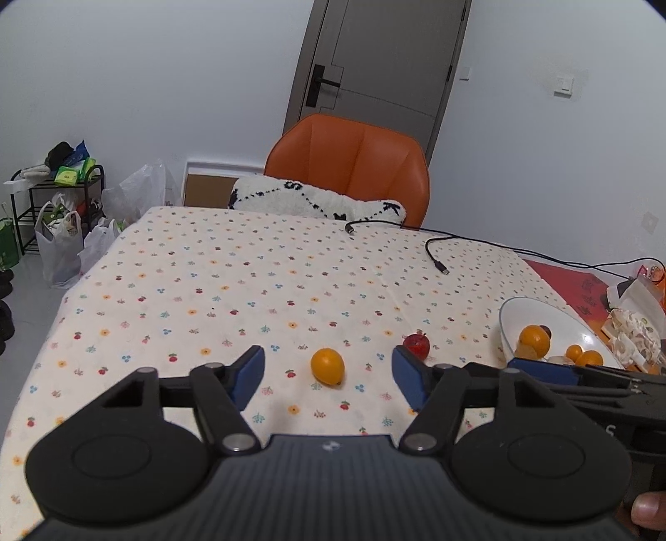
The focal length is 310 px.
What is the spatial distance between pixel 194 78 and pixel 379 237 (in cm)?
142.6

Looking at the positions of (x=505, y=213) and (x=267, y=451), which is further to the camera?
(x=505, y=213)

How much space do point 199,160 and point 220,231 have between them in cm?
134.3

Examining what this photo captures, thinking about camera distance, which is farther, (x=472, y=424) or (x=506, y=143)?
(x=506, y=143)

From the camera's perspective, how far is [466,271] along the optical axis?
1.518 feet

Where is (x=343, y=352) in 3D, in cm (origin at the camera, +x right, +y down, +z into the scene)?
(1.0, 6.3, 25.6)

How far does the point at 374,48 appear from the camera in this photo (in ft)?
4.330

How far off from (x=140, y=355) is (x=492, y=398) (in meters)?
0.226

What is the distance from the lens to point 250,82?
131.6 cm

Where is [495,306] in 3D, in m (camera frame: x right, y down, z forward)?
(0.223, 0.039, 0.381)

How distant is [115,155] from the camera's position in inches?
51.40

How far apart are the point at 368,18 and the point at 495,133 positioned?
911 mm

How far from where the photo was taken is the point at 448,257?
1.621 feet

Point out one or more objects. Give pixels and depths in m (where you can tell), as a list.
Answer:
- small orange fruit (328, 366): 0.216 m
- orange chair (350, 166): 0.904 m
- small red fruit (416, 344)

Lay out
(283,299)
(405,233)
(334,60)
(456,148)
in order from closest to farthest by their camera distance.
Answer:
1. (283,299)
2. (405,233)
3. (334,60)
4. (456,148)

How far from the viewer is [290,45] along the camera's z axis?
1247mm

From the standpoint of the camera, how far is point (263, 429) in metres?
0.178

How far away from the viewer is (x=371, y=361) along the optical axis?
0.829ft
